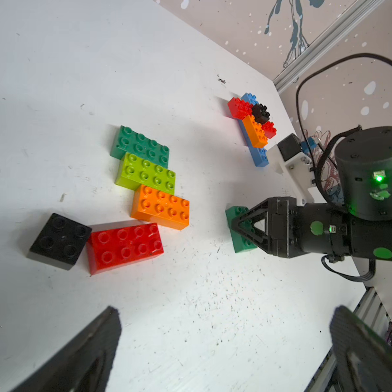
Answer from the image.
left/right + up/down from the tool axis to the dark green oblong brick located at (140, 144)
In millimetres, please. Roughly is fine. Left 99 mm, up 17 mm
Teleop check — nudging the hand 460 mm forward, would it still be short of the dark green oblong brick located at (140, 144)? No
